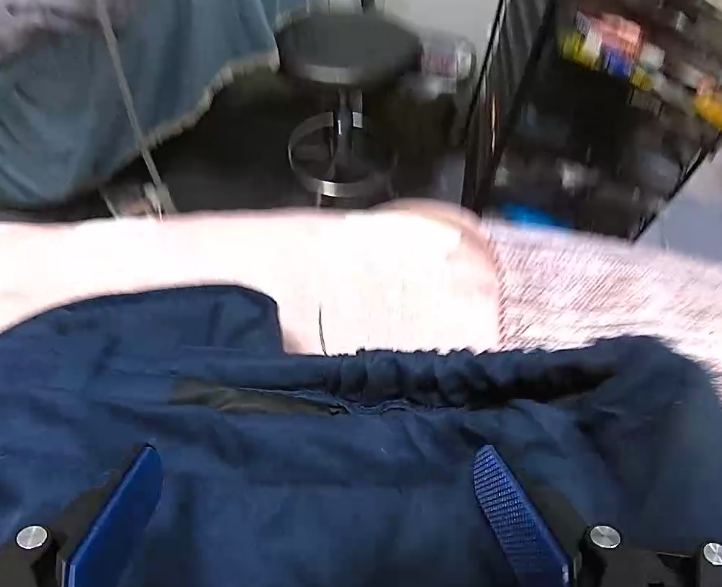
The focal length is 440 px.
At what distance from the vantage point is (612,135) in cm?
59.4

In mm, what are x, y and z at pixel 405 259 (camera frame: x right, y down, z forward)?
(25, -19, 247)

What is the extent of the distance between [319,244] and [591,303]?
160 millimetres

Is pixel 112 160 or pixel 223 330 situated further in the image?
pixel 112 160

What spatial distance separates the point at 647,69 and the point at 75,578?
0.658m

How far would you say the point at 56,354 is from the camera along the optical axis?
18.0cm

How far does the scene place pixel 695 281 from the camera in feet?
0.763

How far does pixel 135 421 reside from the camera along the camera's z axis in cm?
15.4

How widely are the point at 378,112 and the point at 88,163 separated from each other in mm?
749

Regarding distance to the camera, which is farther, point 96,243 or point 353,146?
point 353,146

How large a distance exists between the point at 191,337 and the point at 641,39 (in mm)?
619

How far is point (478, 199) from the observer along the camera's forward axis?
813 mm

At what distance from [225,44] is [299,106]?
63.7 cm

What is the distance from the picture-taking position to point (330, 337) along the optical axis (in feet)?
0.748

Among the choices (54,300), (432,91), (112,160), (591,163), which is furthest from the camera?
(432,91)

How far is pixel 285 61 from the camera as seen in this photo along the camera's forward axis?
2.602ft

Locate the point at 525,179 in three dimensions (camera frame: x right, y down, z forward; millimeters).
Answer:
(293, -203, 733)

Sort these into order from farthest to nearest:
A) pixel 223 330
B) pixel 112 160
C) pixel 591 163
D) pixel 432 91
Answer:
pixel 432 91, pixel 112 160, pixel 591 163, pixel 223 330

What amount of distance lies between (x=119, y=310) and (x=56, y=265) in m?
0.116

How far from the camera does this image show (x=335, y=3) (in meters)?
1.078

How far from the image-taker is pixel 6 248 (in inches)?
11.08

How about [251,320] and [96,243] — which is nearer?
[251,320]

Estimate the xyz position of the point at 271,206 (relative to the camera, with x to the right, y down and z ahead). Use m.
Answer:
(-0.225, -0.224, 1.099)
